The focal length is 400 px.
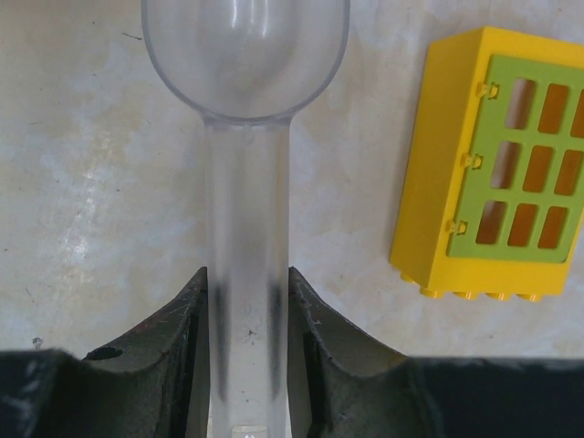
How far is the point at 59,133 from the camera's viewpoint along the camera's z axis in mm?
140

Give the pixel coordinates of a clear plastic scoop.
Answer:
(245, 64)

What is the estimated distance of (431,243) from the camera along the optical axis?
0.157m

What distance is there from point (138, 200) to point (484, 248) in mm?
136

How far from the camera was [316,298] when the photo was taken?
111 millimetres

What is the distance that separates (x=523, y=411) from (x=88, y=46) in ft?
0.521

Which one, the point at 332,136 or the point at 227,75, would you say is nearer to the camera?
the point at 227,75

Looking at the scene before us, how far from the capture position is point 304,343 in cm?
8.3

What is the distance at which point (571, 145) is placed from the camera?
155 millimetres

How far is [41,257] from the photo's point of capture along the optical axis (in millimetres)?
148

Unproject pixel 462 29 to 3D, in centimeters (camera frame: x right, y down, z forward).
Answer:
(7.1, -7.9, 17.0)

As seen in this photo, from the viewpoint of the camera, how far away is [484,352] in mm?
212

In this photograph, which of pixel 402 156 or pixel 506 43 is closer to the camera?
pixel 506 43

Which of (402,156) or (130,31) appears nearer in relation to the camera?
(130,31)

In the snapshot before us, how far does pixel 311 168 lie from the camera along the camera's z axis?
6.58 inches

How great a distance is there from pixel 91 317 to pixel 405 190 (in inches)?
5.68

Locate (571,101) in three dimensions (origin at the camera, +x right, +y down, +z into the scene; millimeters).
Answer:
(101, -43, 151)

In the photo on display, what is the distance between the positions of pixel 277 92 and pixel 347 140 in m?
0.042
